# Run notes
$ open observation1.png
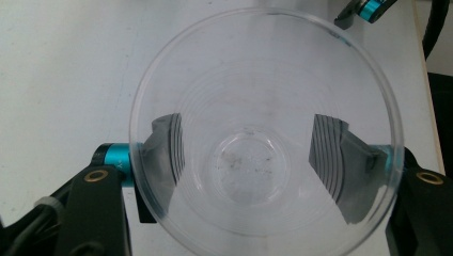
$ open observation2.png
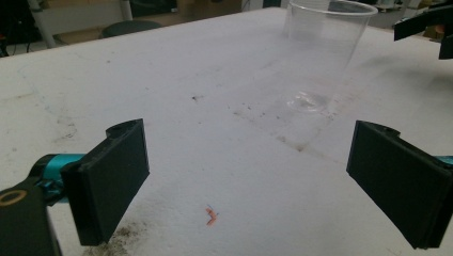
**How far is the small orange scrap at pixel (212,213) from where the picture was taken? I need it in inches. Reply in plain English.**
Approximately 5.5 in.

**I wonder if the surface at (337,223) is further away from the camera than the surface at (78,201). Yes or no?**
yes

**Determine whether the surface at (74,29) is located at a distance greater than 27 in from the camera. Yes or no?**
yes

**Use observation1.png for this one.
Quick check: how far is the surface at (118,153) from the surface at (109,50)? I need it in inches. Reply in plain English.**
It comes to 9.0 in.

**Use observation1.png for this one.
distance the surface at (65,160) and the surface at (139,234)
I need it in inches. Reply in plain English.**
~4.1 in

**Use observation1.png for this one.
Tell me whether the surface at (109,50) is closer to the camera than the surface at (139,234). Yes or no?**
no

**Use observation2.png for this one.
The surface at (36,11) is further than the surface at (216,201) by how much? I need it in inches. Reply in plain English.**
That's about 47.8 in.

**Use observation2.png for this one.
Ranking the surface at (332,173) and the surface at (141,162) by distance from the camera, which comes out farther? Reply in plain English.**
I think the surface at (332,173).

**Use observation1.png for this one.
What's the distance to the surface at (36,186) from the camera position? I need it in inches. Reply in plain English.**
It's about 8.5 in away.

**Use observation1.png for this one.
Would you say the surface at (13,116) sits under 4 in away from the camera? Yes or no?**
no

